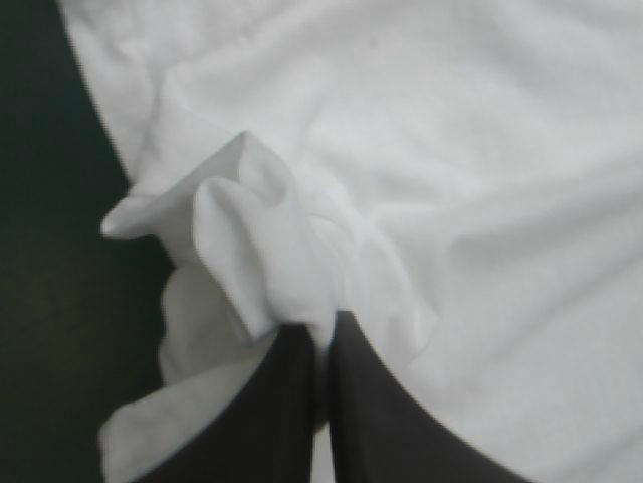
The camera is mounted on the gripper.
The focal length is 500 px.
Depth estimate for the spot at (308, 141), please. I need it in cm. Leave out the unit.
18.2

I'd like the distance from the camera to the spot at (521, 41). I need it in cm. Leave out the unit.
19.4

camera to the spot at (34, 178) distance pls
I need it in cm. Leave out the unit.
17.4

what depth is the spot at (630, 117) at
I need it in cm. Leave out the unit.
20.4

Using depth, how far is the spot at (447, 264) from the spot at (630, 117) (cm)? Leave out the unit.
9.8

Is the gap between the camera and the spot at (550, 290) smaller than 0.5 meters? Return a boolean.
True

